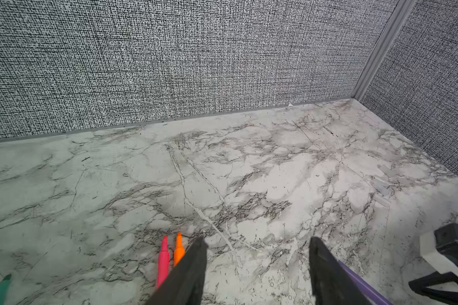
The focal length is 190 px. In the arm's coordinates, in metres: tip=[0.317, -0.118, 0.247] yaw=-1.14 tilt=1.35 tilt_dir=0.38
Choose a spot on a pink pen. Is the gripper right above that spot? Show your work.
Pink pen: pixel (163, 262)
Going straight down, the gripper lands: below the image
Offset right in the image: about -0.094 m
Offset up in the image: about 0.063 m
Image right, in the arm's axes = (cos(yaw), sin(yaw)) = (cos(-1.14), sin(-1.14)) = (0.418, -0.909)
Image up, in the arm's axes = (-sin(yaw), cos(yaw)) = (0.909, 0.418)
Move = offset right * image right + offset up * image up = -0.094 * (0.418, -0.909) + 0.063 * (0.909, 0.418) = (0.018, 0.112) m
New position = tip + move = (0.317, -0.118) + (0.018, 0.112) = (0.335, -0.006) m
Distance to move = sqrt(0.018^2 + 0.112^2) = 0.113 m
Lined up (within 0.02 m)? 0.113 >= 0.02, so no
